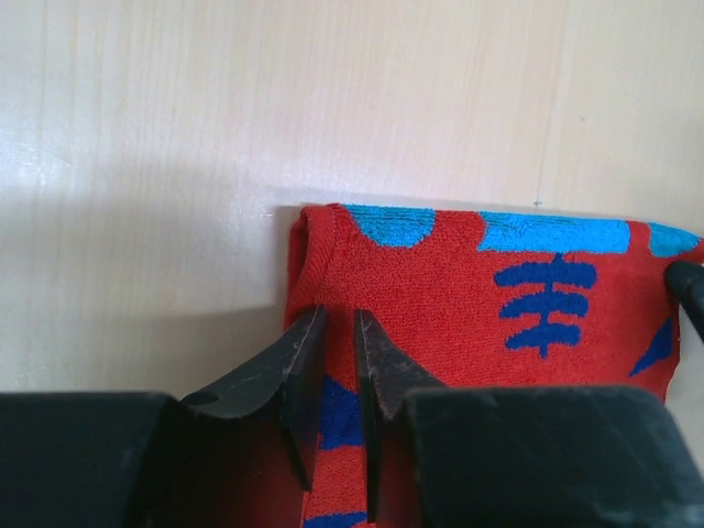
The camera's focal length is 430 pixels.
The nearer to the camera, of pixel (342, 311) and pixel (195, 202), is pixel (195, 202).
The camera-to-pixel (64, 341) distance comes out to 12 cm.
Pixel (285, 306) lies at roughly 15 cm from the camera.
